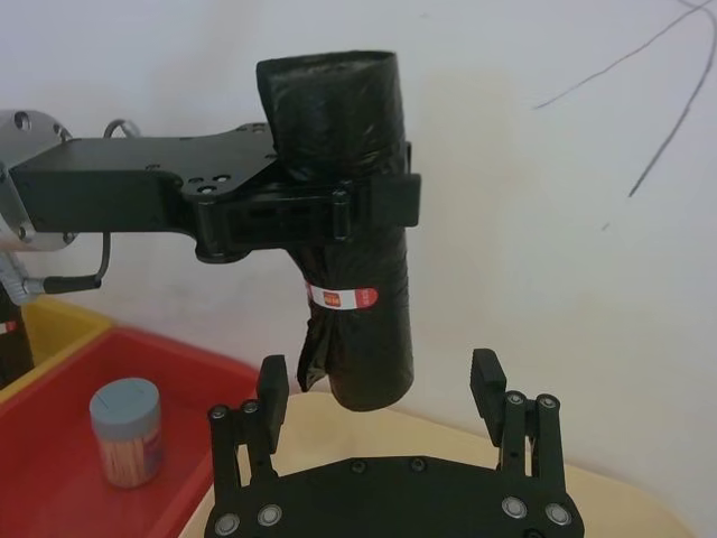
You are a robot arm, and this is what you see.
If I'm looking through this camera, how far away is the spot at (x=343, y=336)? about 18.9 centimeters
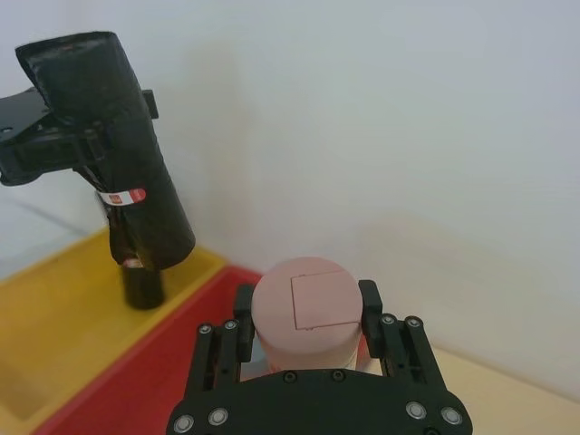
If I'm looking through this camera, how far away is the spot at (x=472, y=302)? about 30.2 centimeters
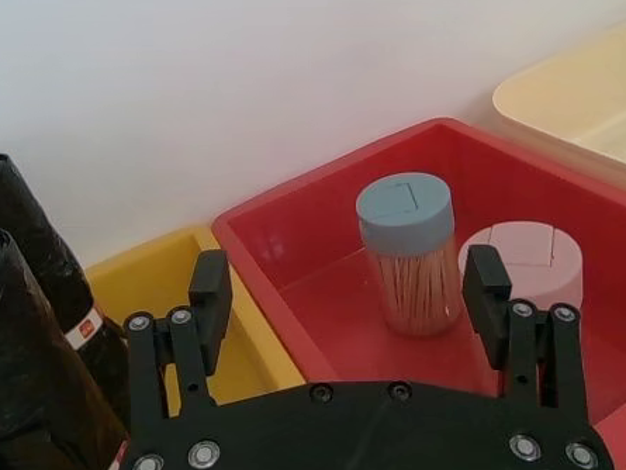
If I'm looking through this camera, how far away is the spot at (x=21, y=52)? about 26.5 centimeters
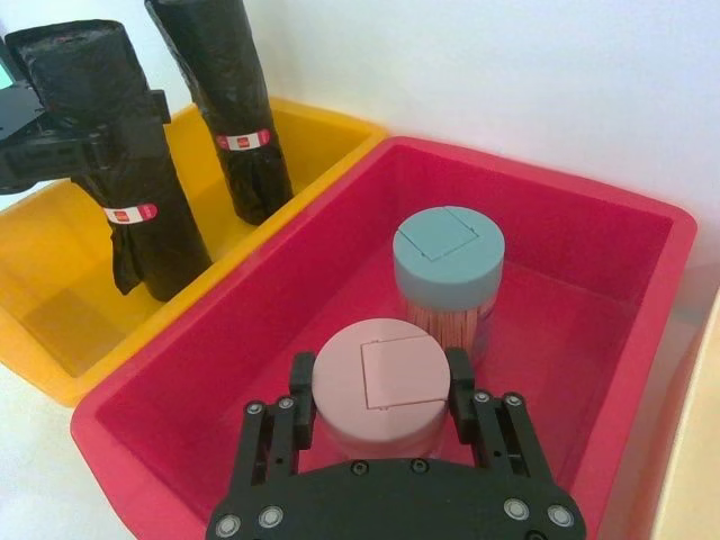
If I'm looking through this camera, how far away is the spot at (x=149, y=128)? about 22.1 centimeters
